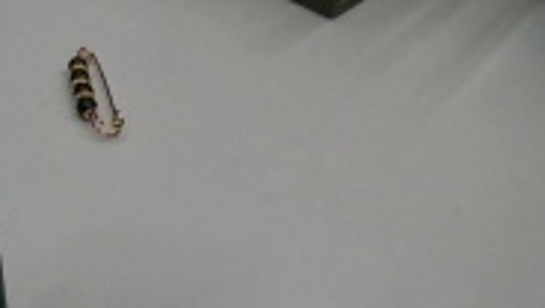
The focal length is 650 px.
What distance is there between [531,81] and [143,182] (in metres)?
0.199

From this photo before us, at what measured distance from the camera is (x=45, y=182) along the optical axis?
0.210 m

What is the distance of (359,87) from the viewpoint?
0.936 ft

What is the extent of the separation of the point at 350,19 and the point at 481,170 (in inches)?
4.48

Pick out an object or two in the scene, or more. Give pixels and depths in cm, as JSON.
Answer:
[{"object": "beaded pin", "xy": [93, 90], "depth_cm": 24.2}]

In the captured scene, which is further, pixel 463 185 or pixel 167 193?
pixel 463 185

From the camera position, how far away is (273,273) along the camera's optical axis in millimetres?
197

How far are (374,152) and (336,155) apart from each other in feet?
0.055

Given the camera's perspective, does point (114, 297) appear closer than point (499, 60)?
Yes

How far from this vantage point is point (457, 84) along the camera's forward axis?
0.987 ft

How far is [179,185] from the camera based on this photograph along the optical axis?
219mm

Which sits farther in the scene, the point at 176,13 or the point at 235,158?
the point at 176,13

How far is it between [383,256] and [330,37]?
0.447ft

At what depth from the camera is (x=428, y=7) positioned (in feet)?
1.165

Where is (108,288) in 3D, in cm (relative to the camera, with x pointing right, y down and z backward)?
(-4.7, 3.9, -18.2)

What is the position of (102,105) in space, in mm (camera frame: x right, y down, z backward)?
(-65, -18, -246)

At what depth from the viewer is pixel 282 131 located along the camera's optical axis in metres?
0.252

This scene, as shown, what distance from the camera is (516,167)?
26.0cm
